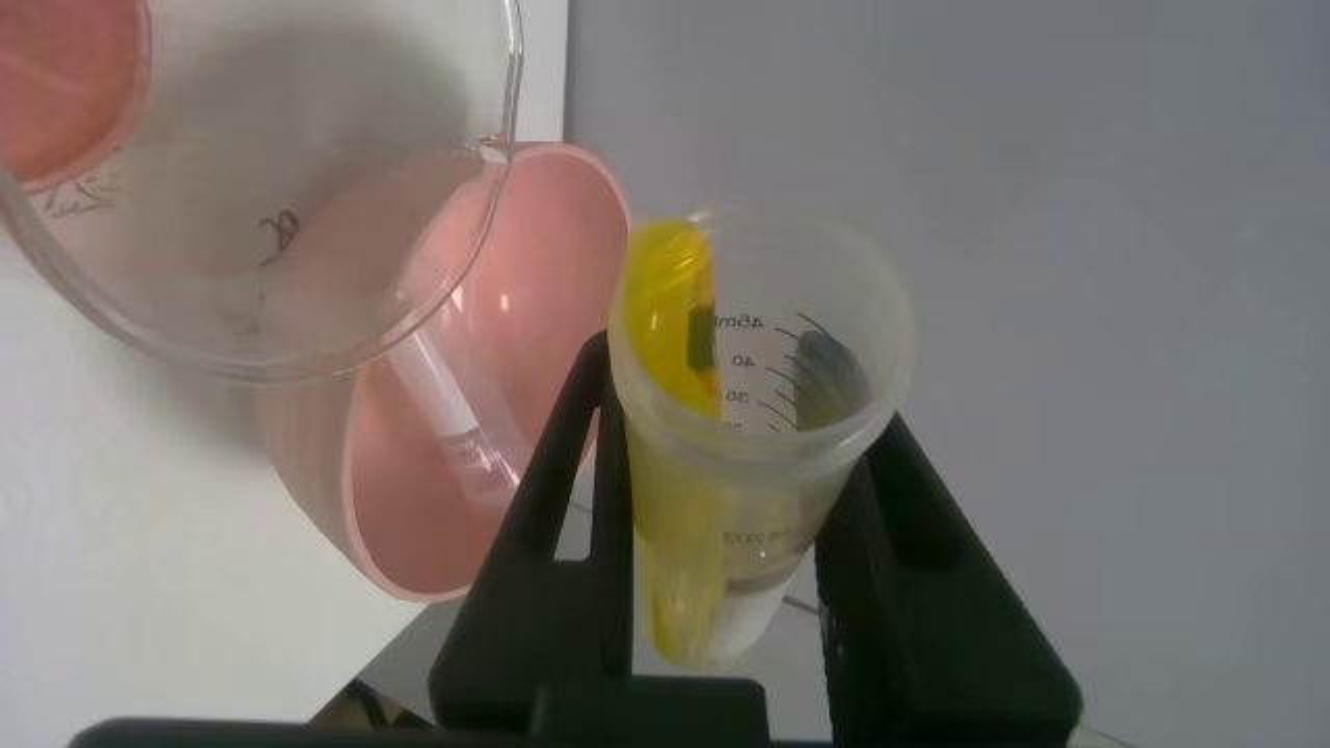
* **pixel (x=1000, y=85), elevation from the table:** 18 centimetres.
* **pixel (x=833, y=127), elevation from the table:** 13 centimetres.
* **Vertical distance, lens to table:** 18 centimetres.
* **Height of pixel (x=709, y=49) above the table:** 7 centimetres.
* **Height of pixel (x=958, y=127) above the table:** 17 centimetres.
